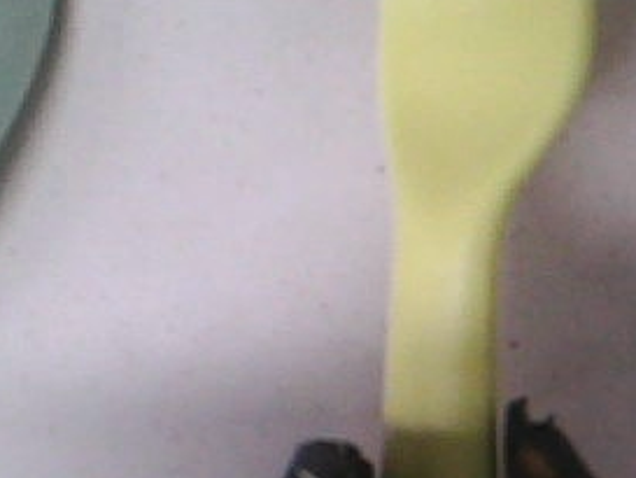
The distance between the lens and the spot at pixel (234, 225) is 0.15 m.
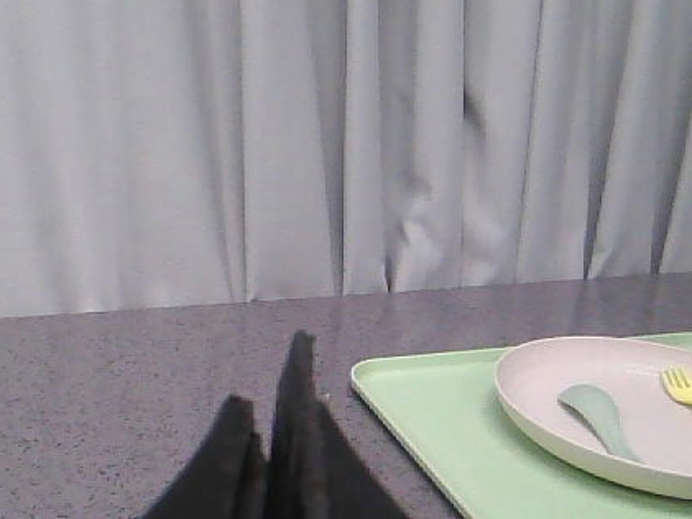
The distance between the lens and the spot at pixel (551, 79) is 0.89 m.
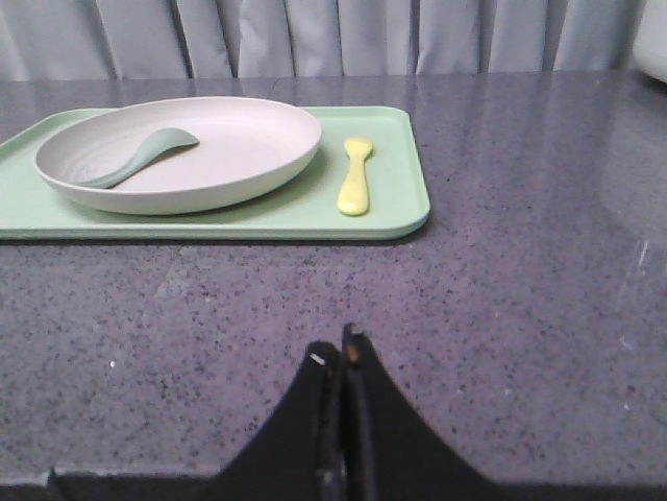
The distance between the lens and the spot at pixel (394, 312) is 0.27 m.
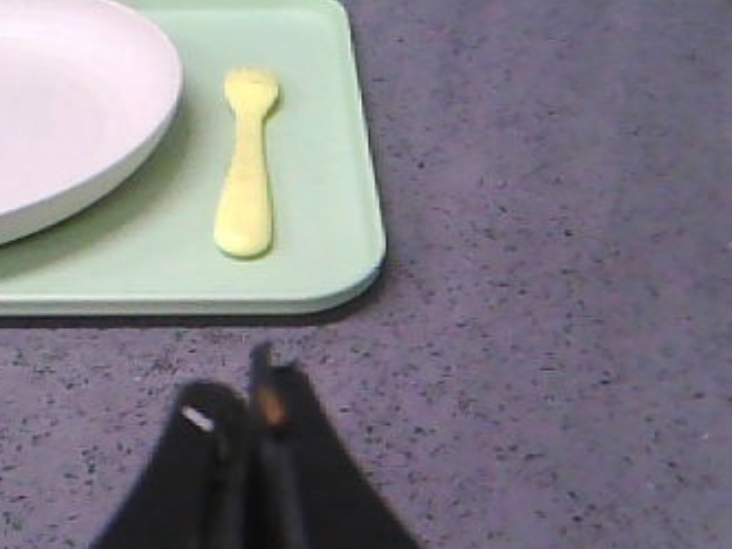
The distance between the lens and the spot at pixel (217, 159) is 0.46 m.
